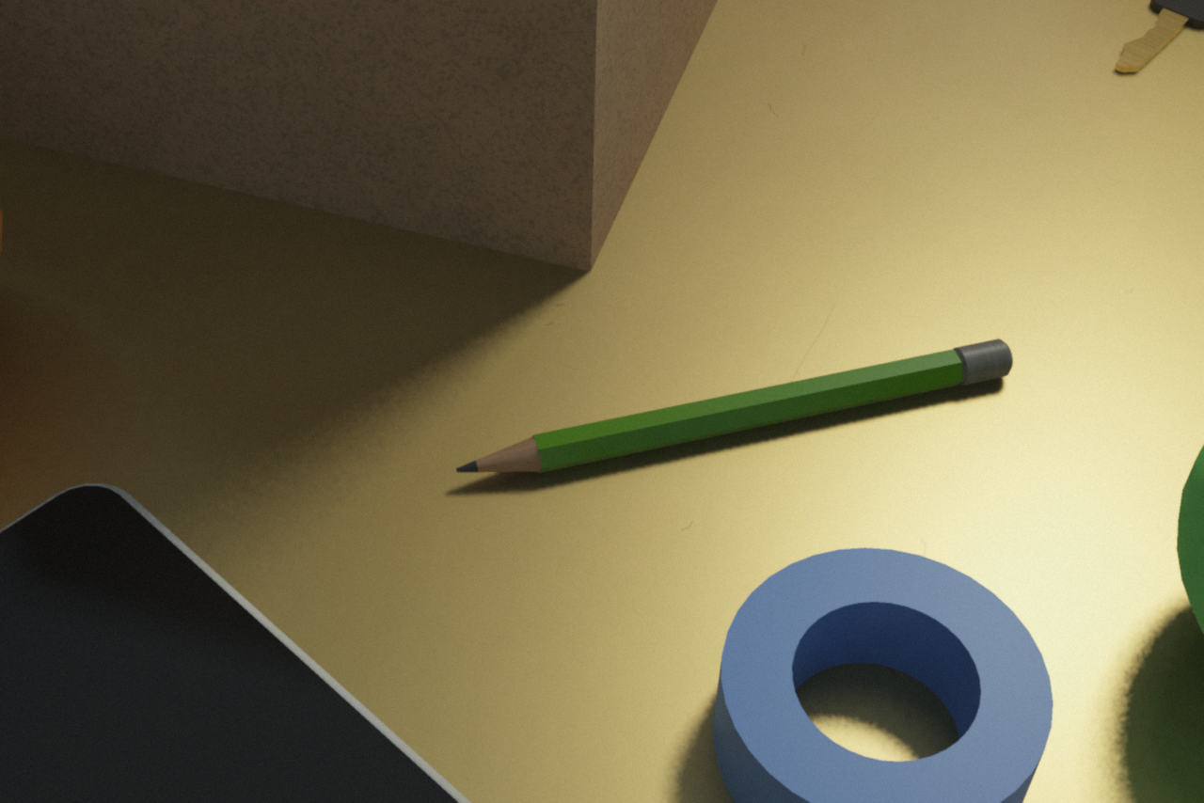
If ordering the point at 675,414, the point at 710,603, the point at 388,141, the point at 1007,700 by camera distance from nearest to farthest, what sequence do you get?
the point at 1007,700, the point at 710,603, the point at 675,414, the point at 388,141

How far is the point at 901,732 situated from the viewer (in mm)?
295

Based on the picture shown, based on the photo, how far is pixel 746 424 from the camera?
0.339m

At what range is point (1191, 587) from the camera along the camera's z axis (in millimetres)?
286

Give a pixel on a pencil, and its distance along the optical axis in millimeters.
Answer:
(750,409), 338 millimeters

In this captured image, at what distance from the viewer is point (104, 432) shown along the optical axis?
13.36 inches

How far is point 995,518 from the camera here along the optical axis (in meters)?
0.329

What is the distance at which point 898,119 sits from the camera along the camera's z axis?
0.417 m

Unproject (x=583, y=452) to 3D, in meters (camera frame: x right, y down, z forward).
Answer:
(-0.004, 0.010, 0.331)

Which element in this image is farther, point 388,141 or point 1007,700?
point 388,141

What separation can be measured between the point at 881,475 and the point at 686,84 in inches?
5.37

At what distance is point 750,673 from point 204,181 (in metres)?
0.192

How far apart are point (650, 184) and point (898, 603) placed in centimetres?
14.4

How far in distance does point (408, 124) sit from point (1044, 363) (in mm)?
148

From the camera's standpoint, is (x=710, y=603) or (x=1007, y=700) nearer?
(x=1007, y=700)

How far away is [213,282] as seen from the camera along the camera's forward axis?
0.371 m

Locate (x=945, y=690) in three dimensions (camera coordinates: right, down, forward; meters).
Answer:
(0.062, 0.052, 0.297)

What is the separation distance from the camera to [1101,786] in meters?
0.288
